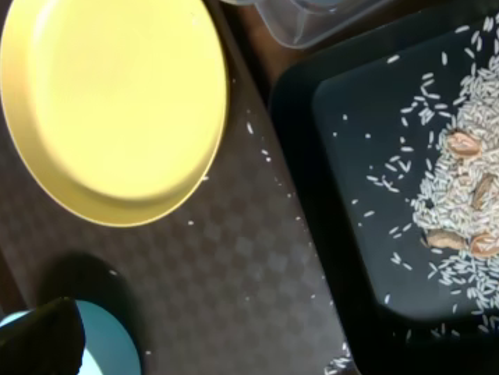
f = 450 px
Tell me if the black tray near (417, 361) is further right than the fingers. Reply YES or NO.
YES
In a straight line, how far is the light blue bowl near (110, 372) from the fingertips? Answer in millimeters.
It measures 272 mm.
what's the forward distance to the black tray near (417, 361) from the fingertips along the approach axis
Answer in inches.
It's 4.9 in.
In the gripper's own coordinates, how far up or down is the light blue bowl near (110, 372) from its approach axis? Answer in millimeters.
Go 183 mm down.
